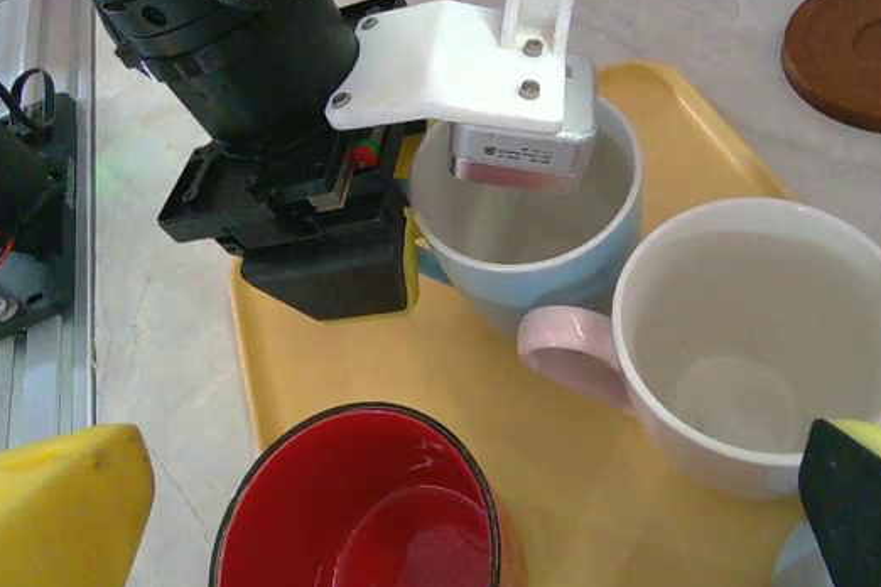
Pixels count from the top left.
> For a loop over y counting up from 0 in top-left-origin pixel coordinates, which is reached first, the red cup at (363, 525) or the pink handle at (574, 334)?
A) the red cup
B) the pink handle
B)
> On a round trip from its current spot to the red cup at (363, 525) and back, does the gripper's outbound leg head left in the camera view?
A) no
B) yes
B)
> To slide the red cup at (363, 525) horizontally in the image until it touches the pink handle at (574, 334), which way does the red cup at (363, 525) move, left or right?
A) left
B) right
B)
> Which way should the pink handle at (574, 334) be pushed to move it toward the nearest side edge of the photo, left or right?
A) left
B) right
B)
